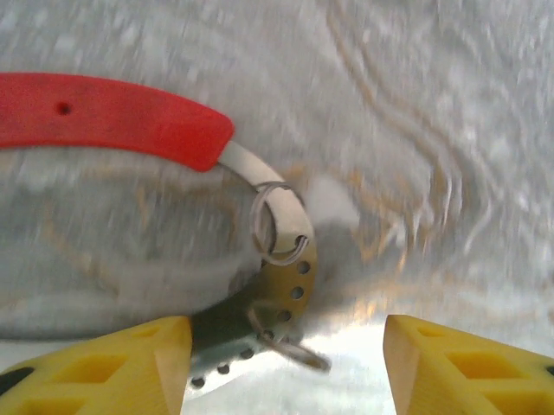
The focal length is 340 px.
From the viewpoint of this photo, the spot at pixel (463, 229) is 12.0 cm away.
In camera coordinates, the spot at pixel (423, 55) has a depth of 10.9 cm.
The camera's distance to the spot at pixel (429, 219) comes out to 11.6 cm.
Along the camera's viewing axis, the spot at pixel (110, 212) is 9.2 cm out.
The distance separating the spot at pixel (423, 55) and the spot at pixel (463, 229) is roughly 6.1 cm.
